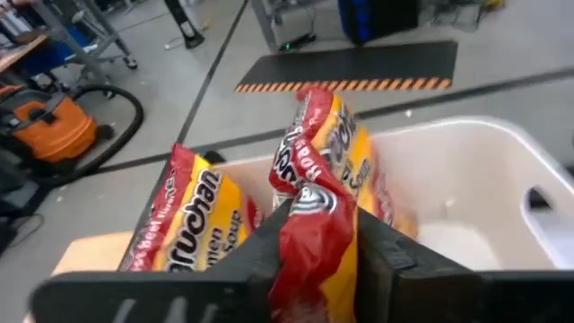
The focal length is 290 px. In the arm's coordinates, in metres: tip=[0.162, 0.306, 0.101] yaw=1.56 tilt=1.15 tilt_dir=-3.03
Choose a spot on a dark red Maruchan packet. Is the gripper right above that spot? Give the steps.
Dark red Maruchan packet: pixel (316, 135)
Spot straight below the gripper: (316, 215)
Offset right in the picture ~ 0.007 m
Offset up in the picture ~ 0.015 m
Picture right, in the arm's axes = (cos(yaw), sin(yaw)) = (cos(1.56), sin(1.56)) = (0.011, 1.000)
Picture up, in the arm's axes = (-sin(yaw), cos(yaw)) = (-1.000, 0.011)
Move = offset right * picture right + offset up * picture up = 0.007 * (0.011, 1.000) + 0.015 * (-1.000, 0.011) = (-0.015, 0.007) m
New position = tip + move = (0.162, 0.306) + (-0.015, 0.007) = (0.147, 0.313) m
Distance to move = sqrt((-0.015)**2 + 0.007**2) = 0.017 m
Lined up (within 0.02 m)? 0.017 < 0.02, so yes
